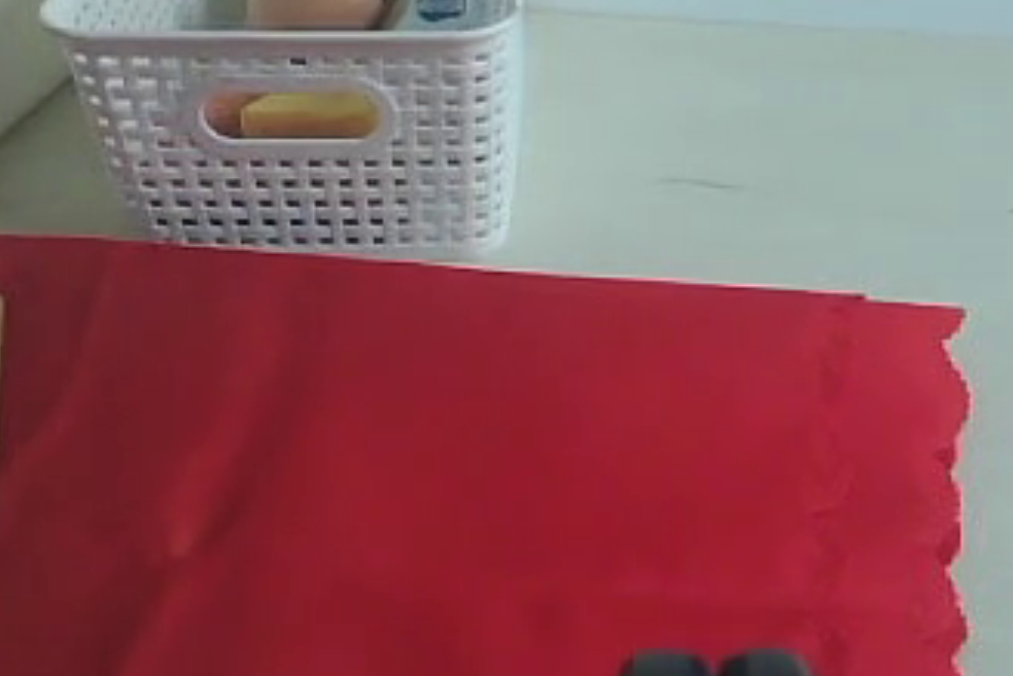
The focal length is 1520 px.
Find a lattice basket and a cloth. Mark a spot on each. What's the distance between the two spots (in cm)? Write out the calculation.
Lattice basket: pixel (137, 63), depth ≈ 47.2 cm
Cloth: pixel (344, 526), depth ≈ 41.5 cm
Offset across the image ≈ 15.6 cm
Depth offset = 47.2 - 41.5 = 5.7 cm
Total distance = √(offset across the image² + depth offset²) = √(15.6² + 5.7²) = 16.6 cm
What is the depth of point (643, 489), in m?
0.428
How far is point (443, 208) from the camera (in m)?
0.516
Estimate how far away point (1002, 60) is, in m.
0.656
